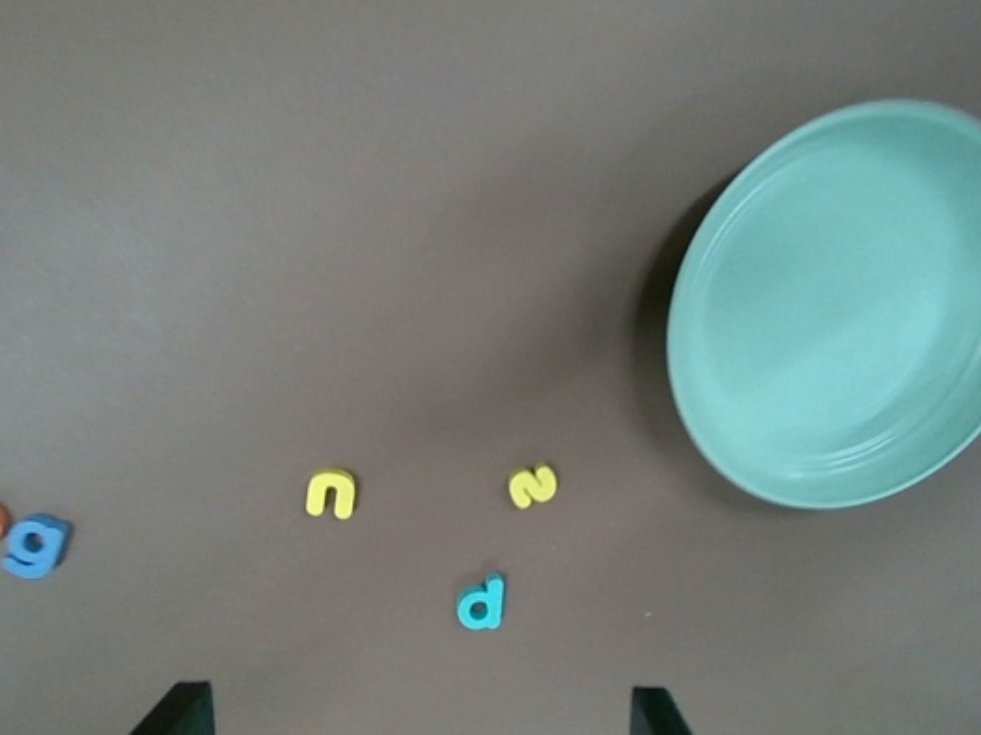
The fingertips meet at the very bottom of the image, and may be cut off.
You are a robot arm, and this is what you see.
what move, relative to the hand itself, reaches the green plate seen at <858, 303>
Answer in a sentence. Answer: My fingers reach the green plate seen at <858, 303> once I move 21.2 cm to the right, 10.7 cm up and 22.1 cm forward.
